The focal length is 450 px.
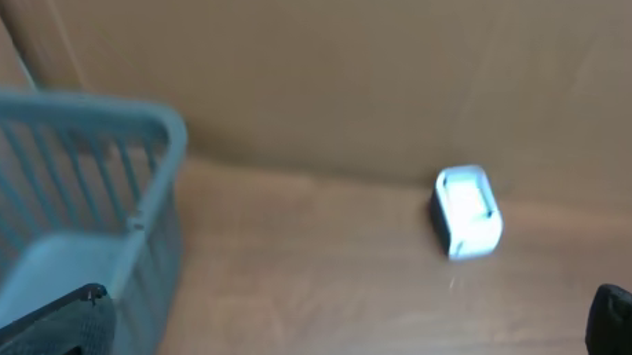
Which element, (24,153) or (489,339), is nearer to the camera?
(24,153)

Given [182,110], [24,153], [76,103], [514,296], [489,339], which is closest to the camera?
[76,103]

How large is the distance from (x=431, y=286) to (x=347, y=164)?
267mm

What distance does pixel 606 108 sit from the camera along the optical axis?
2.168ft

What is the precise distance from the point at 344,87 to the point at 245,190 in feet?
0.867

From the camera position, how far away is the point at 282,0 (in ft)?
2.023

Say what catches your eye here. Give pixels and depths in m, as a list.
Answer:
- basket [40, 219]: 0.700 m
- scanner [467, 212]: 0.714 m

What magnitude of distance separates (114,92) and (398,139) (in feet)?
1.644

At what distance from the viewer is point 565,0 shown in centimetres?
55.1

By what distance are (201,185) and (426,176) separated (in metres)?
0.412

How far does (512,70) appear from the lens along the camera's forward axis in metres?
0.639

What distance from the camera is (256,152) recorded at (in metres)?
0.847

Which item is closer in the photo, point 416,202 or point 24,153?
point 24,153

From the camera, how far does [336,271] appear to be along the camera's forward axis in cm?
71.6

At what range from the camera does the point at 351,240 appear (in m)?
0.758

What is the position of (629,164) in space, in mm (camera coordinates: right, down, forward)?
(544, -22, 737)

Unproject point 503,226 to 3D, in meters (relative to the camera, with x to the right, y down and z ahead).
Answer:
(0.336, 0.088, 0.788)

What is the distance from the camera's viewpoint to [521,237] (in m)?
0.773
